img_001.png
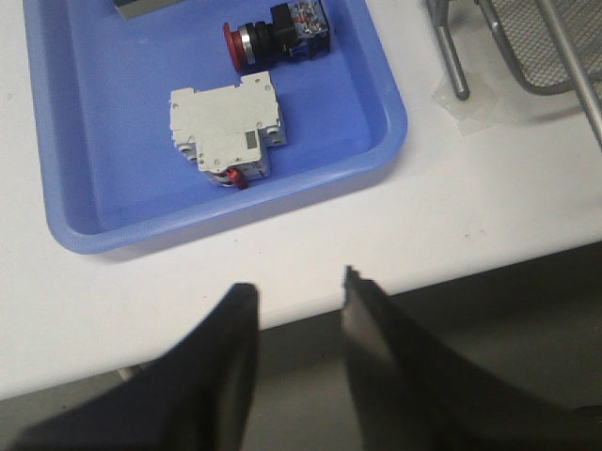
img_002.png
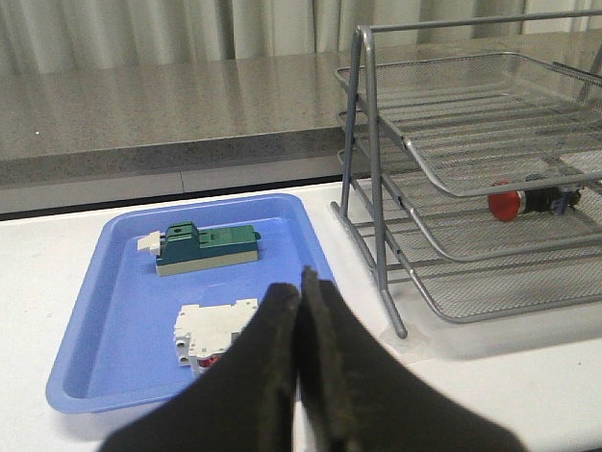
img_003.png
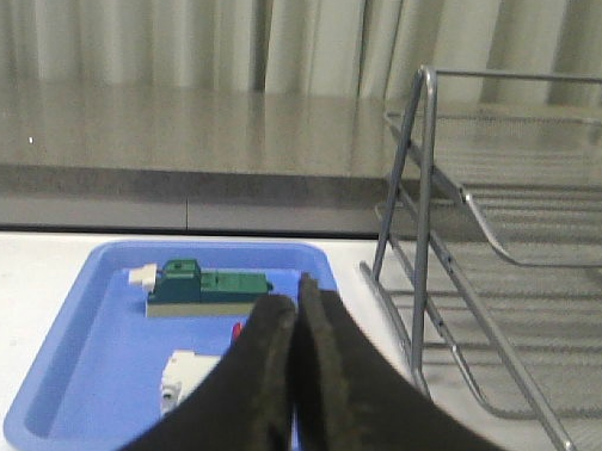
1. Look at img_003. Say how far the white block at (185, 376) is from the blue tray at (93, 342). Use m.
0.132
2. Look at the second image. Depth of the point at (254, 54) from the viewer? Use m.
1.139
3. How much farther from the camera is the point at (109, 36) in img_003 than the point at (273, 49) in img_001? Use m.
0.819
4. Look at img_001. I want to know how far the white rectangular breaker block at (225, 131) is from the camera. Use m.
0.313
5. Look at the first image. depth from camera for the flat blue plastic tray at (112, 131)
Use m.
0.364
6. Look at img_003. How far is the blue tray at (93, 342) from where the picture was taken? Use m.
0.532
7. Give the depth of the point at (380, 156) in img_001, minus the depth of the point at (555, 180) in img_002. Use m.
-0.081
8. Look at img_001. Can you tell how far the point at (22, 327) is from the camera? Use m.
0.336
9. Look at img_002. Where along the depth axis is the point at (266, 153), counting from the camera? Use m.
0.703
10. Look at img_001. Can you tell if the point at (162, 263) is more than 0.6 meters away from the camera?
No
